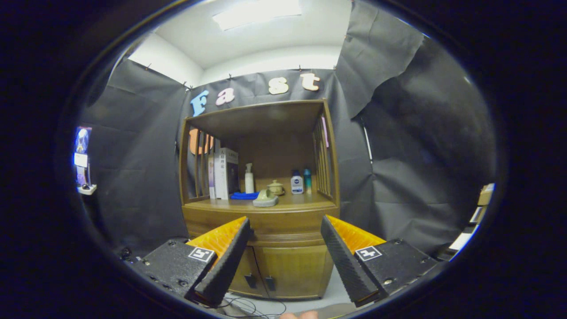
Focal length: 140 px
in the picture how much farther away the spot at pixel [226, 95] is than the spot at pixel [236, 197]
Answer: Around 24.6 inches, I think.
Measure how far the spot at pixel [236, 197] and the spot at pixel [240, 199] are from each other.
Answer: Straight line: 0.8 inches.
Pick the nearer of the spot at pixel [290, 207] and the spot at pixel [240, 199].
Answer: The spot at pixel [290, 207] is closer.
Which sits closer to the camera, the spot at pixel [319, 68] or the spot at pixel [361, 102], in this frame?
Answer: That's the spot at pixel [361, 102].
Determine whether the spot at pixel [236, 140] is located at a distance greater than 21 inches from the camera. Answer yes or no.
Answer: Yes
